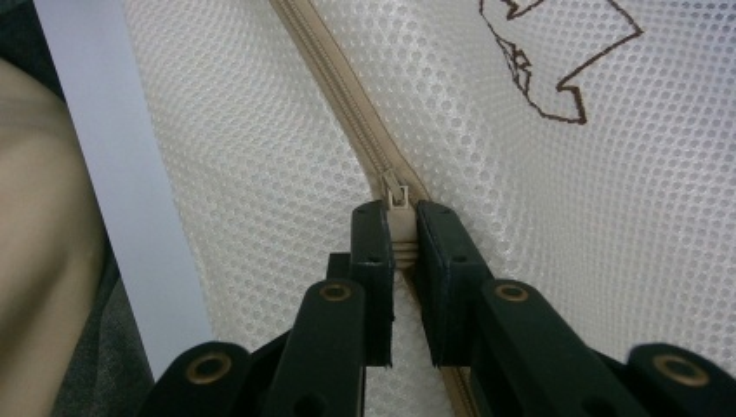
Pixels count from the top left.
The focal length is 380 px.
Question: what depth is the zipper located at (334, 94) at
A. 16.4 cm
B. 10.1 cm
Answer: B.

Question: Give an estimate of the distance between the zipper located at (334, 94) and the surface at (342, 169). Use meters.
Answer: 0.020 m

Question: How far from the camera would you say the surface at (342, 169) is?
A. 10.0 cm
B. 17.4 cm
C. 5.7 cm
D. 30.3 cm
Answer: A.

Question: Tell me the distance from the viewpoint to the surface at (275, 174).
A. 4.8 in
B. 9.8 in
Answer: A.

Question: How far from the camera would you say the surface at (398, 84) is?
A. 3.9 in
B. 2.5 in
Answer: A.

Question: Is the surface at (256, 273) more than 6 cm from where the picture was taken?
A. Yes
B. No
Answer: A.

